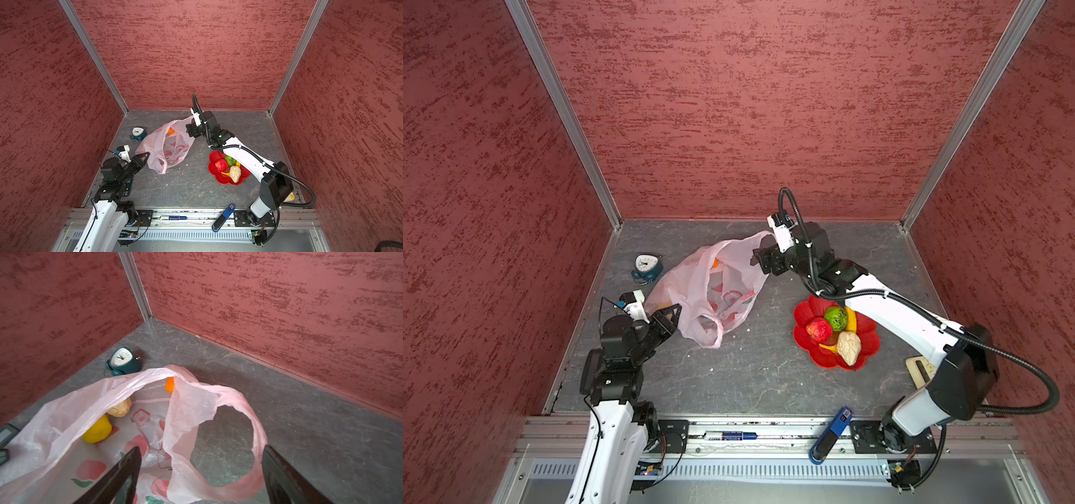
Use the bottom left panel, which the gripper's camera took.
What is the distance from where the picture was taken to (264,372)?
45.5cm

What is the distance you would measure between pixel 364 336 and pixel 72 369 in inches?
34.52

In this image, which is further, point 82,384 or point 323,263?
point 82,384

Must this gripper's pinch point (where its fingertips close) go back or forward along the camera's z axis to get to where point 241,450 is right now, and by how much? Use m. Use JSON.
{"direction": "forward", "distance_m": 0.236}

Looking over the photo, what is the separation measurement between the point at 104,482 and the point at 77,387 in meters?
0.544

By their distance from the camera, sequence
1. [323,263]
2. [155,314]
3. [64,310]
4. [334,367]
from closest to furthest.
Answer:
[323,263] < [334,367] < [64,310] < [155,314]

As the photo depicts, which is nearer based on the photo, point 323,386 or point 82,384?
point 323,386

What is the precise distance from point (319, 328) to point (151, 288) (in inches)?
23.54

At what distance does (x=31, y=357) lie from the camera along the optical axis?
440mm

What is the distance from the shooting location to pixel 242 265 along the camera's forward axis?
34.6 cm

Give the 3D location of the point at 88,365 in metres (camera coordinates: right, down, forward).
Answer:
(-0.413, -0.033, 0.529)

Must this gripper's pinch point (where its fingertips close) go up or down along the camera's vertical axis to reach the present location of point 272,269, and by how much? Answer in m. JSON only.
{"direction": "up", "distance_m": 0.270}

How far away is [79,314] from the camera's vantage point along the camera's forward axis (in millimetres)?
499

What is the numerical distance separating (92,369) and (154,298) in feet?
1.217

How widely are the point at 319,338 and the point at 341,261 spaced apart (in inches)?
6.01

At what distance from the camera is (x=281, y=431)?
0.350 m

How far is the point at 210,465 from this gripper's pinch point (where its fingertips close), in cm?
26.5

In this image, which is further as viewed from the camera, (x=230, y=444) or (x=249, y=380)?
(x=249, y=380)

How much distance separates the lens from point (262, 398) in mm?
403

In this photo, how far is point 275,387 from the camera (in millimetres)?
420

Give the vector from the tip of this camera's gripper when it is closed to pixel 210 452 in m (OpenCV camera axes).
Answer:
(0.027, 0.120, 0.239)

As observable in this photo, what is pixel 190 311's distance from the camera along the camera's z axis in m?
0.550

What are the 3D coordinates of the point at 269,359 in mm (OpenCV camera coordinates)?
(238, -49, 477)

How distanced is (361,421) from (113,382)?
0.586m

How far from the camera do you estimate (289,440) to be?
0.337 meters

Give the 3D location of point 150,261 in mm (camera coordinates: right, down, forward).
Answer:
(-172, -377, 504)

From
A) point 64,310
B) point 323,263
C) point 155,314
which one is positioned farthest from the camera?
point 155,314
